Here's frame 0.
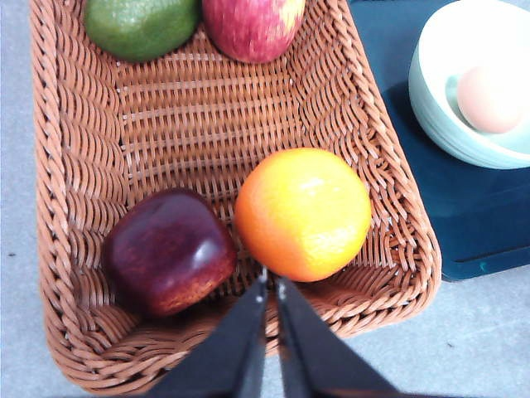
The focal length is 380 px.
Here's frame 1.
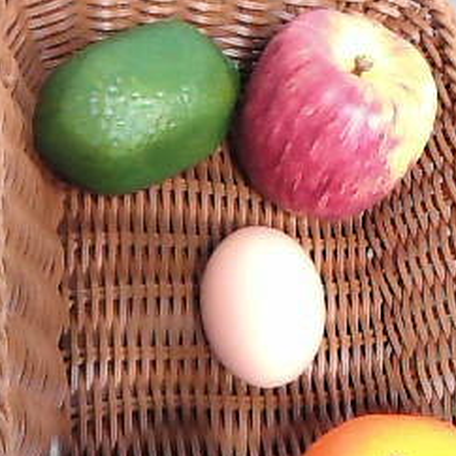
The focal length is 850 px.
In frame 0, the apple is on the left.
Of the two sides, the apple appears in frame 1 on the right.
